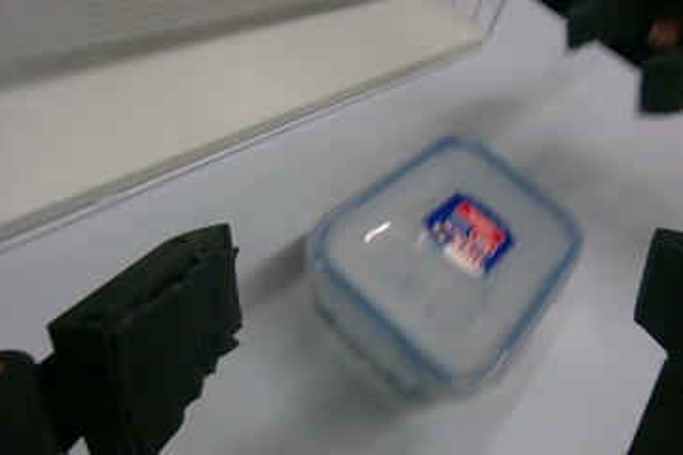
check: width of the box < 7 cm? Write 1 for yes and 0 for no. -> 0
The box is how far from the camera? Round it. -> 17 cm
